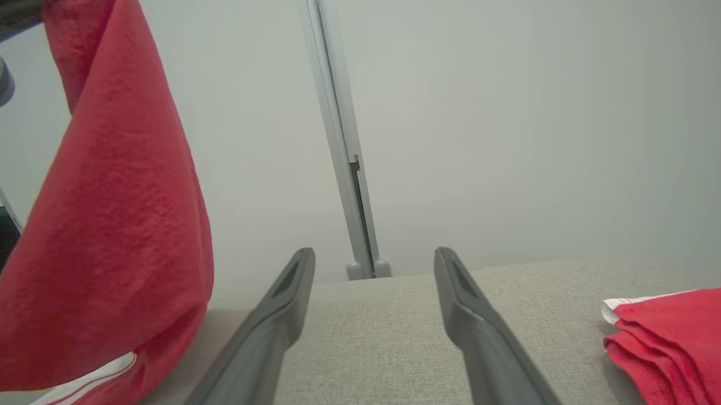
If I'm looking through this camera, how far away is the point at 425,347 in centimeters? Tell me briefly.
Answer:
About 25.0 cm.
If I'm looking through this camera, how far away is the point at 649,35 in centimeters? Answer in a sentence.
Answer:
Its depth is about 51.3 cm.
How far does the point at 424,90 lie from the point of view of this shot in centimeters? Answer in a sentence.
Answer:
It's roughly 60.4 cm from the lens.
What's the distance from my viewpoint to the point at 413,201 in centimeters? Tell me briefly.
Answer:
Roughly 67.0 cm.
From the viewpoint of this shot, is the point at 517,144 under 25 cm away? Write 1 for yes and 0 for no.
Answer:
0
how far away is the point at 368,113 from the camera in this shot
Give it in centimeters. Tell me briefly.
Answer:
About 63.3 cm.
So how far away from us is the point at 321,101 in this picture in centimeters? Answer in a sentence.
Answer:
The point at 321,101 sits about 64.1 cm away.
